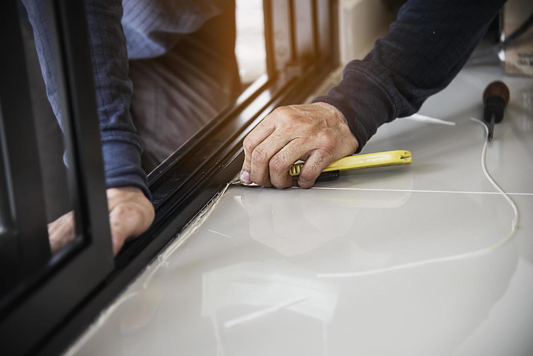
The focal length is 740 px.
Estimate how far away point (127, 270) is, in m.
0.583
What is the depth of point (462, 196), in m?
0.696
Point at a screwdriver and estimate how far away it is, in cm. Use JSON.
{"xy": [495, 104], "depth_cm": 88.4}
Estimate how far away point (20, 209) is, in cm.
54.8
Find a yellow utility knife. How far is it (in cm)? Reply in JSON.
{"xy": [352, 164], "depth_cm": 72.5}
